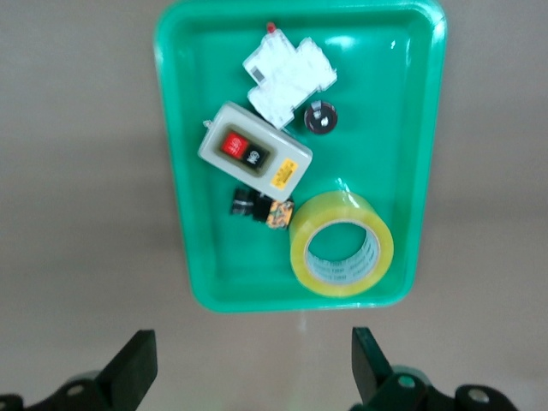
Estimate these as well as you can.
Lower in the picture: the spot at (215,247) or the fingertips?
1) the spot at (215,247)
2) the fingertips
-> 2
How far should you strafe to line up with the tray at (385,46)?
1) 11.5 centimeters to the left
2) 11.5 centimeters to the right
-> 2
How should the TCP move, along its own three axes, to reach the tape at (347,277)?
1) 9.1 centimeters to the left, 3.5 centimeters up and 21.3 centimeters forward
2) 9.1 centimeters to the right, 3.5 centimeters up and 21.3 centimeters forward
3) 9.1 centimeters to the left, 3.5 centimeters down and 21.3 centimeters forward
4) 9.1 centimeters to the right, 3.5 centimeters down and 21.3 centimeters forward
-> 4
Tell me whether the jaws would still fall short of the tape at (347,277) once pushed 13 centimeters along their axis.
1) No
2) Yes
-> 2
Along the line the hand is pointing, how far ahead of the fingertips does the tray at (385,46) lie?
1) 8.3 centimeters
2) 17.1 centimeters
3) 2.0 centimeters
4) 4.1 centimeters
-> 2
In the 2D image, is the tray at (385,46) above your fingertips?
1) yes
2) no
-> 1
